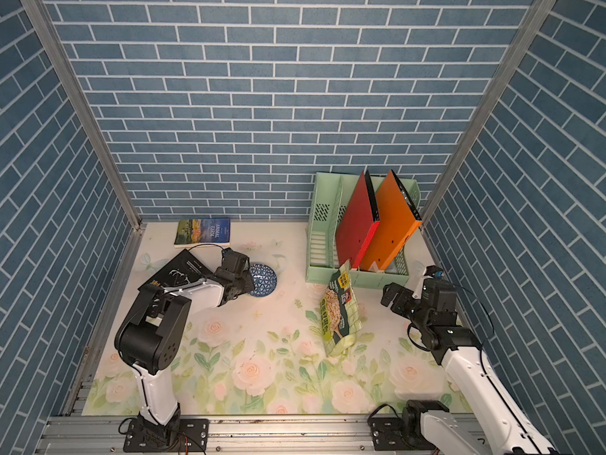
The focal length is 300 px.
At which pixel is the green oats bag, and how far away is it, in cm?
(341, 323), 81.0 cm
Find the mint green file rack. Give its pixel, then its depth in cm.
(331, 193), 106.4 cm
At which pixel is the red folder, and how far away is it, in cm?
(355, 231), 83.2 cm
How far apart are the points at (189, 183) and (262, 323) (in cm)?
58.3
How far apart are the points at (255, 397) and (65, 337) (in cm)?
54.9
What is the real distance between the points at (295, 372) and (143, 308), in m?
0.507
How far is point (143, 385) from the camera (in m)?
0.556
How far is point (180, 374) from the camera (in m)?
0.847
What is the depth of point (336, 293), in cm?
86.5
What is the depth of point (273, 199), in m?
1.183
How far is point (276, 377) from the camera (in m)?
0.844
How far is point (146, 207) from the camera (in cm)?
121.5
